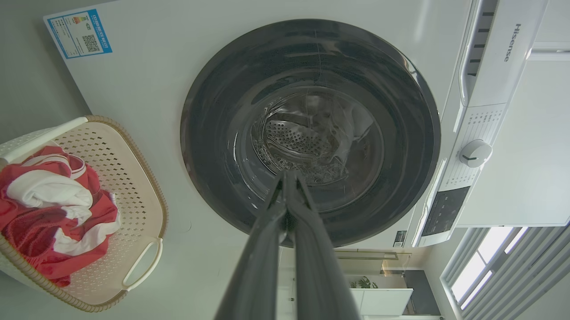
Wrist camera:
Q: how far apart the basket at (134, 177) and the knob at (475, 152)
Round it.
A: approx. 26 inches
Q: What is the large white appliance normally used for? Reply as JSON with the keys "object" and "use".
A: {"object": "washing machine", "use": "washing clothes"}
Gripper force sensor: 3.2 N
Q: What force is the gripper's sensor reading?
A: The gripper force sensor reads 3.2 N.
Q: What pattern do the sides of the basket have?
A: Rows of small holes
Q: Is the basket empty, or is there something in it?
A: The basket has red and white cloth items in it.
